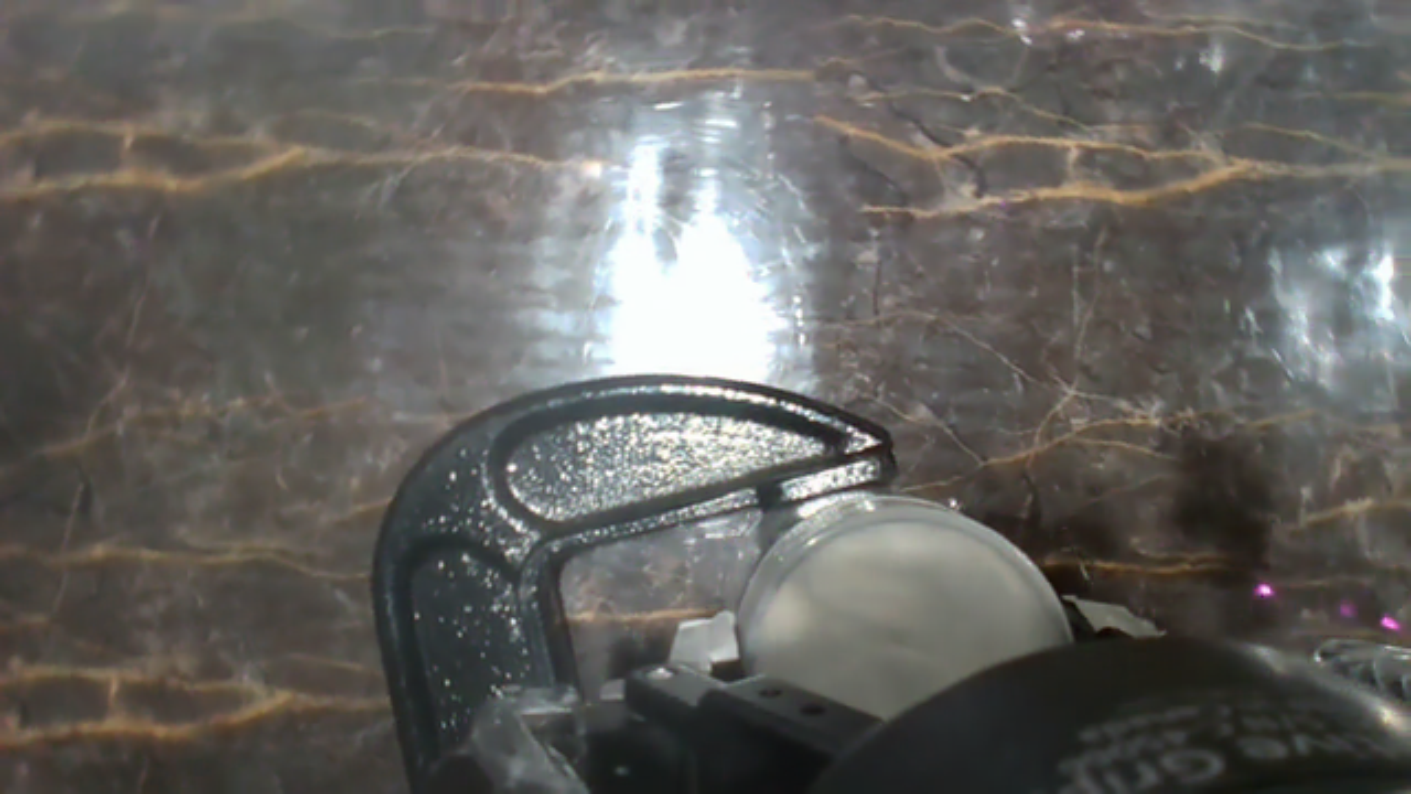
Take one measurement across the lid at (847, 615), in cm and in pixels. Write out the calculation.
True span ≈ 5.9 cm
Edges: (746, 659), (1012, 546)
Span in pixels = √((1012 - 746)² + (659 - 546)²) = 289 px
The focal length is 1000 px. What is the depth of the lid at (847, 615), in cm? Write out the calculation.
Distance from the camera = focal length · true span / span in pixels = 1000 · 5.9 / 289 = 20.4 cm
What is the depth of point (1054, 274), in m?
0.272
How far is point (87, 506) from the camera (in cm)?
27.3
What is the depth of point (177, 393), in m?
0.274
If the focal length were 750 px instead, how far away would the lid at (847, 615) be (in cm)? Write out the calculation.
Distance from the camera = focal length · true span / span in pixels = 750 · 5.9 / 289 = 15.3 cm
